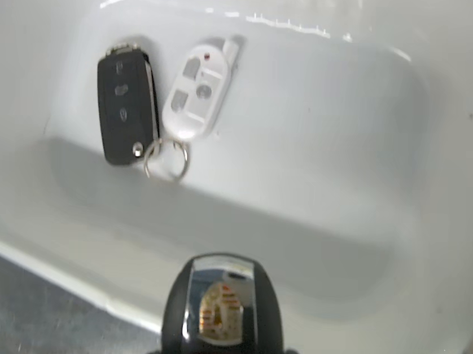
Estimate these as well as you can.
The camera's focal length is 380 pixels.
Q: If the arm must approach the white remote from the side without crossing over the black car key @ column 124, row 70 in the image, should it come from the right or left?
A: Right
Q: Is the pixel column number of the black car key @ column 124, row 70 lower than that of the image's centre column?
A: Yes
